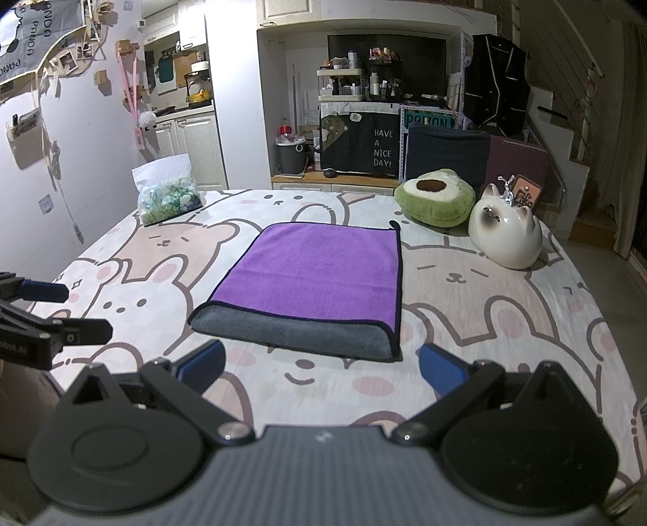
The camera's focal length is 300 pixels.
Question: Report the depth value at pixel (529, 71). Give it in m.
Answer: Approx. 1.327m.

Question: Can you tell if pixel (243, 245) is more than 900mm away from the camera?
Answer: No.

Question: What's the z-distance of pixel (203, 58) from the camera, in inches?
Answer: Approx. 81.6in.

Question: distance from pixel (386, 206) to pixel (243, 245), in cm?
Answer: Approx. 35.0cm.

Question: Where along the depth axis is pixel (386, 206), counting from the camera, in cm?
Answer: Approx. 70.5cm.

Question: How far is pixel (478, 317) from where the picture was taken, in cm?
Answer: Approx. 40.7cm.

